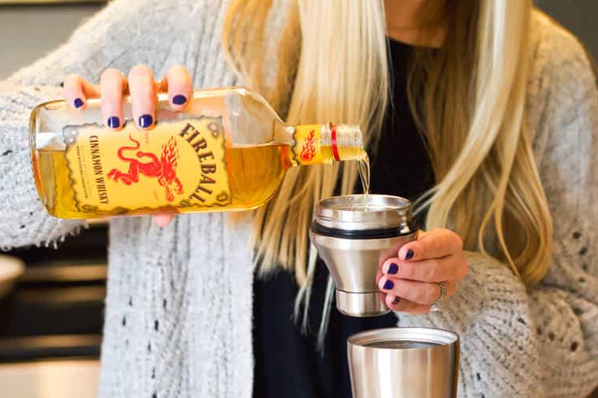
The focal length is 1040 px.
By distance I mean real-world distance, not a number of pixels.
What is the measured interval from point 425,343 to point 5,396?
1259 millimetres

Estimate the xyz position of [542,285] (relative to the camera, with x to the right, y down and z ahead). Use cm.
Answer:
(27, 10, 117)

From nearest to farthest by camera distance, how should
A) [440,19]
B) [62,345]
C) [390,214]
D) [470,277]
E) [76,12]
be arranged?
[390,214], [470,277], [440,19], [62,345], [76,12]

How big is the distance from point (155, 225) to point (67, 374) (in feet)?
2.62

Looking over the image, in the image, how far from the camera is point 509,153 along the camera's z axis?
3.68 ft

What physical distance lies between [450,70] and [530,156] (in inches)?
5.4

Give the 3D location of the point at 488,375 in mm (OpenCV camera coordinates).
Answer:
(182, 170, 1008)

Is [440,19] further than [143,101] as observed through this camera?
Yes

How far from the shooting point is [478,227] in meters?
1.15

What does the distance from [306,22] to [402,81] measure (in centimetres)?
15

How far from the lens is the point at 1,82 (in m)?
1.09

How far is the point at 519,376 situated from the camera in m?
1.02

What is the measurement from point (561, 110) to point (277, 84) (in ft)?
1.07

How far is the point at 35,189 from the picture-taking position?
3.31 feet

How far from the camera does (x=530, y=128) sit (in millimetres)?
1192

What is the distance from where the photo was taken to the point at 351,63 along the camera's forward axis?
3.49ft

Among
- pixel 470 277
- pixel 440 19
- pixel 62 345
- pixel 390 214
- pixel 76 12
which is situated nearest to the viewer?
pixel 390 214

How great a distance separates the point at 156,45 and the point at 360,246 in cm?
49

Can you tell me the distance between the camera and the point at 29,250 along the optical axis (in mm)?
2255

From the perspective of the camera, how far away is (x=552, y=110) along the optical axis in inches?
47.2

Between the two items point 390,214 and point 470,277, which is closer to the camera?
point 390,214

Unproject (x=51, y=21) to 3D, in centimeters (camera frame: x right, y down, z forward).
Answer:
(-57, -41, 237)
